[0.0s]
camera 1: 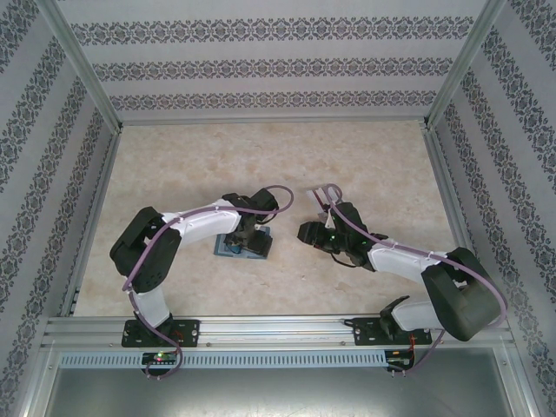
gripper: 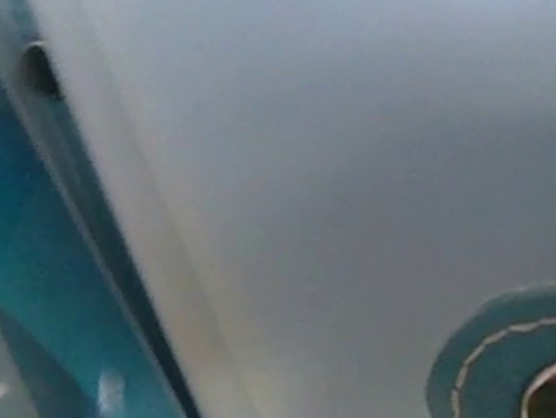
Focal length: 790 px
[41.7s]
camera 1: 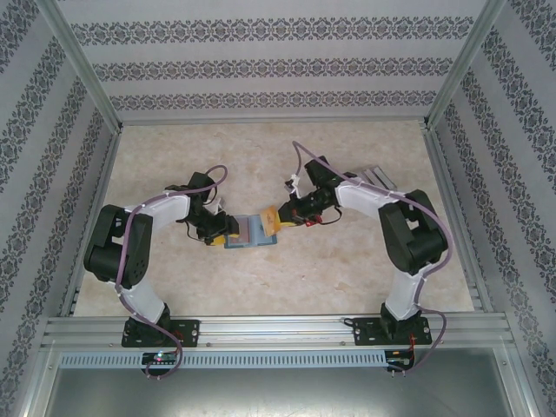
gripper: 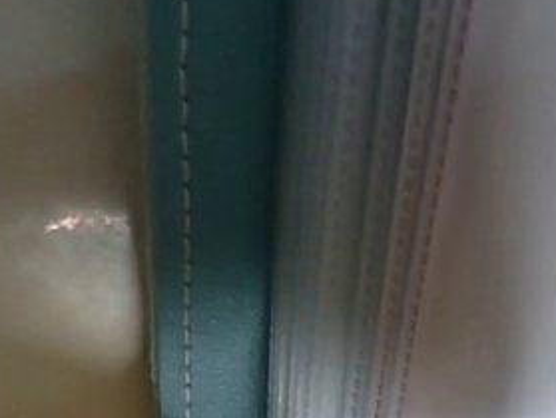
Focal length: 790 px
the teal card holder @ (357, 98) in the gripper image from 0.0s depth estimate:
7.6 cm
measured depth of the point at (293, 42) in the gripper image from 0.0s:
7.5 cm
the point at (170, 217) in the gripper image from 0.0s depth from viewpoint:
8.2 cm
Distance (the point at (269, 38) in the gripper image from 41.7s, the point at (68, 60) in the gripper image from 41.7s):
1.8 cm
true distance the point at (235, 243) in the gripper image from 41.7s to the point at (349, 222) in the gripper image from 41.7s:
1.3 cm
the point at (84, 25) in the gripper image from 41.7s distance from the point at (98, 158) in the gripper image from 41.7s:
1.3 cm
